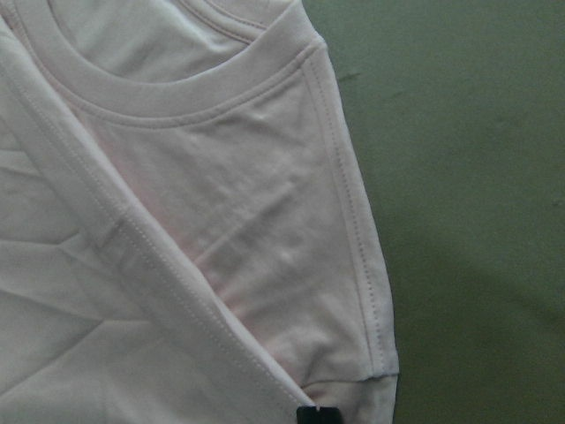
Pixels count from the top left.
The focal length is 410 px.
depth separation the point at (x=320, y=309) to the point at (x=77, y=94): 3 cm
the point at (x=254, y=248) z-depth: 17 cm
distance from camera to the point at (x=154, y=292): 17 cm
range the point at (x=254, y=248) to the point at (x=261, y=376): 5 cm
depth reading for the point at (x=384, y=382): 15 cm
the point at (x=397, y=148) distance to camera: 16 cm
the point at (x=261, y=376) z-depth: 16 cm
